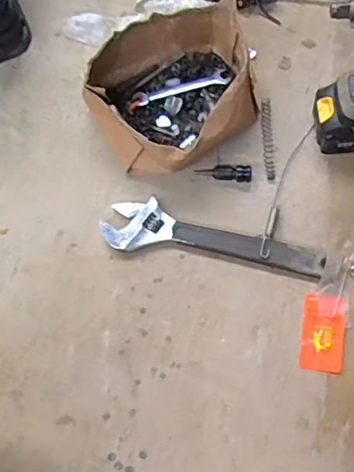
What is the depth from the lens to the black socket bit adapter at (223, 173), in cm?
64.3
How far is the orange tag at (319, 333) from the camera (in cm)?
59.5
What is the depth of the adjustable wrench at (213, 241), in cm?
61.6
